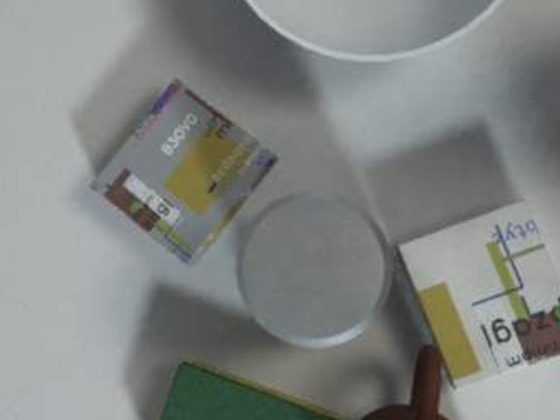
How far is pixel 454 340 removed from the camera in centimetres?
55.2

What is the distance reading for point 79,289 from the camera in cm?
59.9

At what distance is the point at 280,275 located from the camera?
481 mm

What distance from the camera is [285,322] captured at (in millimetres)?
479

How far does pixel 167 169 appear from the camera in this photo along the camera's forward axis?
22.55 inches

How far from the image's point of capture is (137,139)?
1.887ft

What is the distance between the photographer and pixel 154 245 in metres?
0.60
